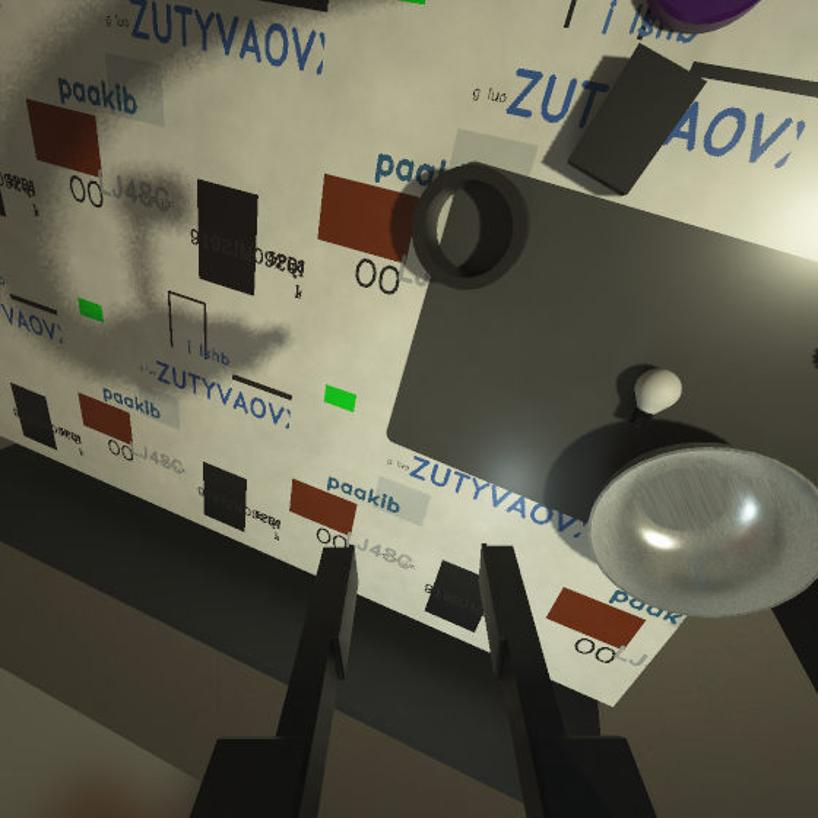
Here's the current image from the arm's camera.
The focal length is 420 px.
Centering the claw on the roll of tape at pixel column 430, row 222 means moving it 1cm to the right and 8cm up.
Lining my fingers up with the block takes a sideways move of 16cm to the right.
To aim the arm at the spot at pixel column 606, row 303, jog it 18cm to the right and 1cm up.
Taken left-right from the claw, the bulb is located 21cm to the right.
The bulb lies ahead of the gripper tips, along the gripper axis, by 24cm.
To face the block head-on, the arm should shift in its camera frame up.
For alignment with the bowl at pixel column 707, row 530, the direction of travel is right.
